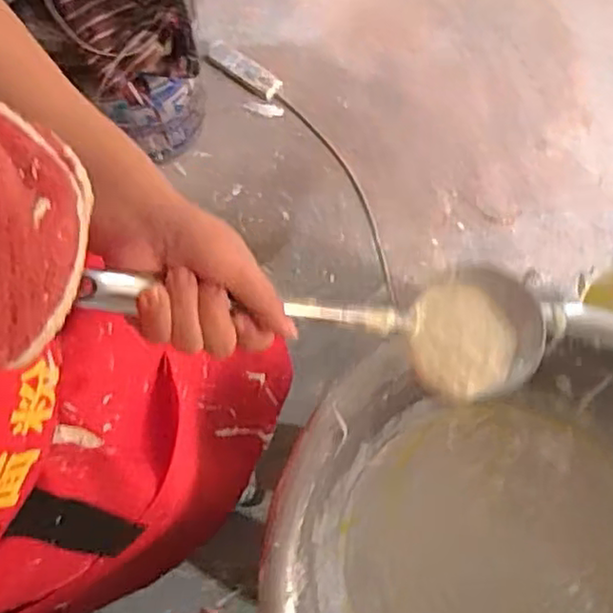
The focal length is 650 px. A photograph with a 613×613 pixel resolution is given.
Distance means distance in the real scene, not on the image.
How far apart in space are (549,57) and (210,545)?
54.66 inches

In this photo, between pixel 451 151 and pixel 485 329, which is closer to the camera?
pixel 485 329

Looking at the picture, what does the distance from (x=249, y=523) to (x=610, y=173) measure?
116.2 centimetres

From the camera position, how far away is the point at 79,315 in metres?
0.419

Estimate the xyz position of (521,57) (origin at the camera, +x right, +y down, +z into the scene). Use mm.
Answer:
(529, -614, 1614)

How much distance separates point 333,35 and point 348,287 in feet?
2.157

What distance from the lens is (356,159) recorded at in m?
1.679

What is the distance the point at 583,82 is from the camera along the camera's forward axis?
1.608 m

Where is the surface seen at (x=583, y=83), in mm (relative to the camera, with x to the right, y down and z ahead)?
(679, -548, 1607)

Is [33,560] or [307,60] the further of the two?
[307,60]

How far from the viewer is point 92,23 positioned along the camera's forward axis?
1063mm

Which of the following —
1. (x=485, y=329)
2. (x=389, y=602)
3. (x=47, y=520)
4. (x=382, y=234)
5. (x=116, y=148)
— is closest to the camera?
(x=116, y=148)

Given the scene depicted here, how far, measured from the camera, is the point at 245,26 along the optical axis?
161.1cm

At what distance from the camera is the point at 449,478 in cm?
77.1

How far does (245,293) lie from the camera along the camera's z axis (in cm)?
36.4

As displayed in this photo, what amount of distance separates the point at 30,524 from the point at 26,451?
91 millimetres

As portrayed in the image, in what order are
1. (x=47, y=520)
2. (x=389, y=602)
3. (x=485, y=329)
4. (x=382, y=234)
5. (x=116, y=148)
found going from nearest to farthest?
(x=116, y=148) → (x=47, y=520) → (x=485, y=329) → (x=389, y=602) → (x=382, y=234)

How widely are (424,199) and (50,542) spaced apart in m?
1.254

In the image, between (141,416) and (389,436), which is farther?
(389,436)

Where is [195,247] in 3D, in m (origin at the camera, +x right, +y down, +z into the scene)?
(-0.060, -0.032, 0.354)

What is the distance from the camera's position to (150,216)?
0.348m

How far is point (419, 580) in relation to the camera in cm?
75.0

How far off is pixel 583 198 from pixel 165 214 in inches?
56.34
